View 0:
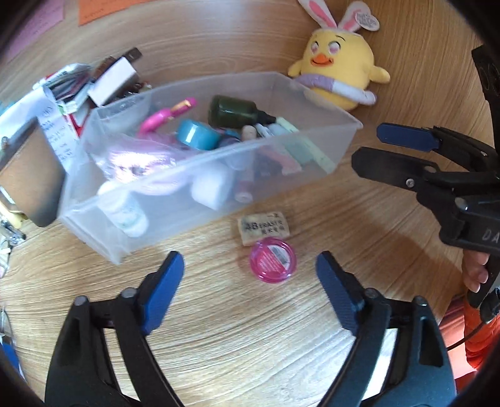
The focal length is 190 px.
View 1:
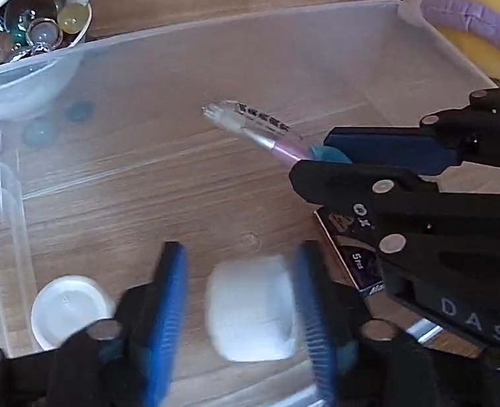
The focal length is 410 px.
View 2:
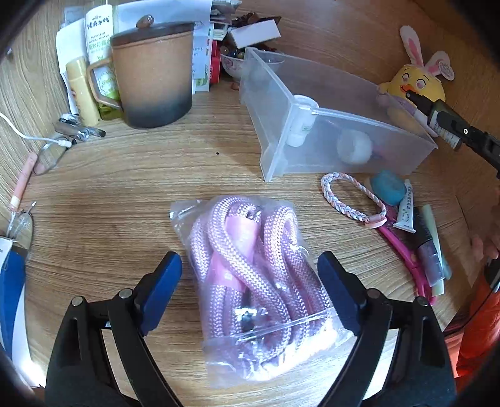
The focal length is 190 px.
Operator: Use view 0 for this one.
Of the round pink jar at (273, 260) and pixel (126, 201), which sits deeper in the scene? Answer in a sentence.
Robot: The round pink jar at (273, 260) is farther.
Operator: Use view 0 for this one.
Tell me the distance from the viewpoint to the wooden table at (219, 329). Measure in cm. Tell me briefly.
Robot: 11.3 centimetres from the camera.
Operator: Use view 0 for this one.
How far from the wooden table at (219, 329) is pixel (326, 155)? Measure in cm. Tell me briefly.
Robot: About 17.8 centimetres apart.
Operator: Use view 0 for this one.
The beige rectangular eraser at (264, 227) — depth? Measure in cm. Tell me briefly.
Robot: Depth: 15.5 centimetres.
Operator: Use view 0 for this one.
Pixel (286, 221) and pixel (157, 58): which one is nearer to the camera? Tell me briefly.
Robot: Pixel (286, 221), it seems.
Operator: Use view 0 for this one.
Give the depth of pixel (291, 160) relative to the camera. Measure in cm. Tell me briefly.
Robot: Around 15.2 centimetres.
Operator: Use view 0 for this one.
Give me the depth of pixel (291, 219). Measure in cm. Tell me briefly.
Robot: Somewhere near 17.4 centimetres.
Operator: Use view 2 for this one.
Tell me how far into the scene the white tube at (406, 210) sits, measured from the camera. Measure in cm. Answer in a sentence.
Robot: Its depth is about 14.5 centimetres.
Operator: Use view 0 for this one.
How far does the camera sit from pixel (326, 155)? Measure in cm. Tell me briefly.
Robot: Looks like 17.4 centimetres.
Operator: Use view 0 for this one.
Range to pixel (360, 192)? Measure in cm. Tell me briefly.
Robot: Maybe 20.2 centimetres.
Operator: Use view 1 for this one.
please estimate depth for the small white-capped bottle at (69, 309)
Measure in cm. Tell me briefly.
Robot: 11.5 centimetres.
